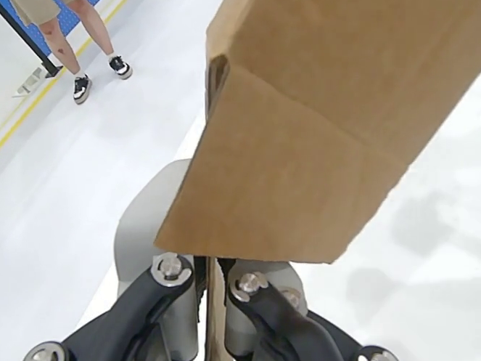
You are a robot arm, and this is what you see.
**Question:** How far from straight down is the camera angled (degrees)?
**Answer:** 42

